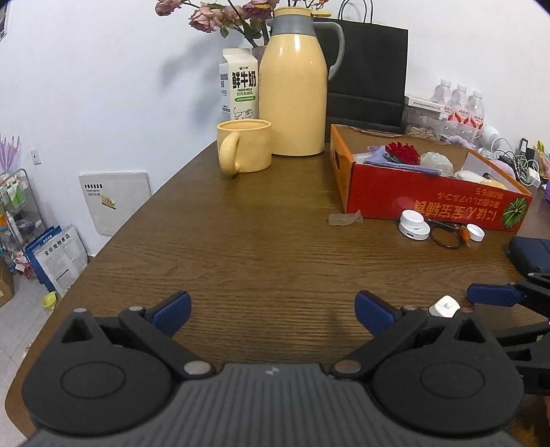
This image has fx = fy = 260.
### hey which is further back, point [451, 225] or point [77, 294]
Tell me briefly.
Point [451, 225].

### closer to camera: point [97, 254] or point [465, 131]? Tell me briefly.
Looks like point [97, 254].

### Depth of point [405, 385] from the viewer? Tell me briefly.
I'd say 4.7 cm.

